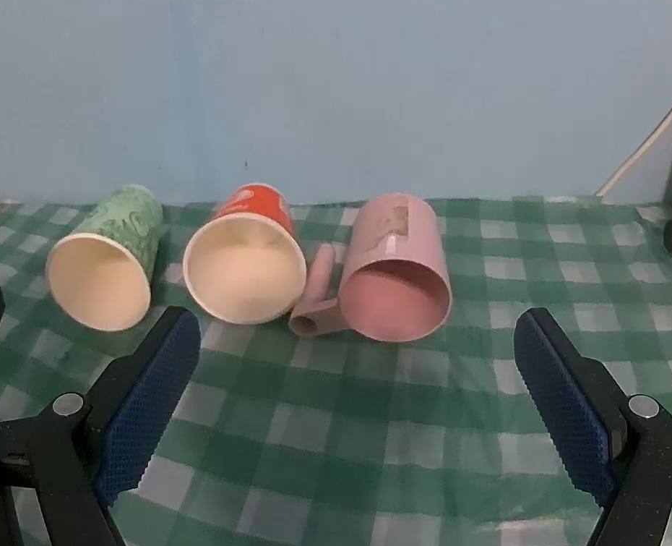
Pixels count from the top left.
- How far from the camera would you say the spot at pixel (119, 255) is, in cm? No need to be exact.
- 37 centimetres.
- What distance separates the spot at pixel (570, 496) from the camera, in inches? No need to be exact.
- 8 inches.
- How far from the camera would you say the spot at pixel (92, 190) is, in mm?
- 486 millimetres.
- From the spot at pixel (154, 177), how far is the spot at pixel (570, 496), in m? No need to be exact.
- 0.48 metres.
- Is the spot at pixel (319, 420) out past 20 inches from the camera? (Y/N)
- N.
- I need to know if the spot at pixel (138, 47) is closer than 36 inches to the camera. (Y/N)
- Y.
